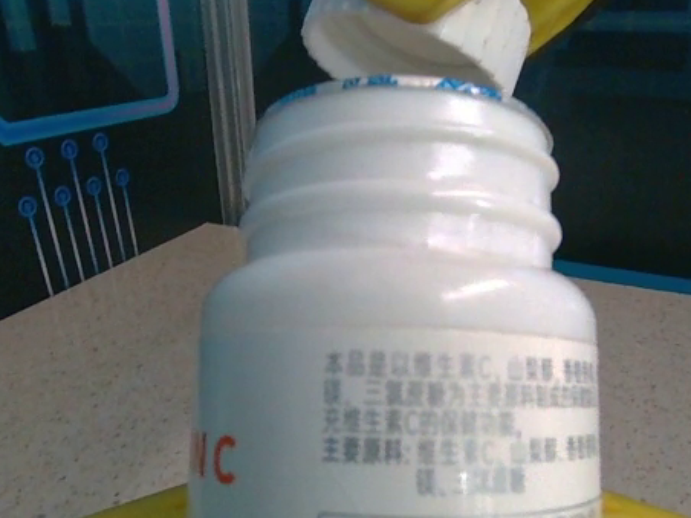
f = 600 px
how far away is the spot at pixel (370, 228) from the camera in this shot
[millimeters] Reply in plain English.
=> The camera sees the spot at pixel (370, 228) at a depth of 52mm.
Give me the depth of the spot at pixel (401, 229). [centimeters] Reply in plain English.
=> Seen from the camera, the spot at pixel (401, 229) lies at a depth of 5.2cm.
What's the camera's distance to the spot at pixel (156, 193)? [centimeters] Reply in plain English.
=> The camera is separated from the spot at pixel (156, 193) by 67.1cm.
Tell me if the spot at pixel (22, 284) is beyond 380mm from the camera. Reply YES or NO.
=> YES
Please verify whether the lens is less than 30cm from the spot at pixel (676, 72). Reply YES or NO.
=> NO
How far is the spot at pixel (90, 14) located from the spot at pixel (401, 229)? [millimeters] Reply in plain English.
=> The Euclidean distance from the spot at pixel (90, 14) to the spot at pixel (401, 229) measures 608mm.
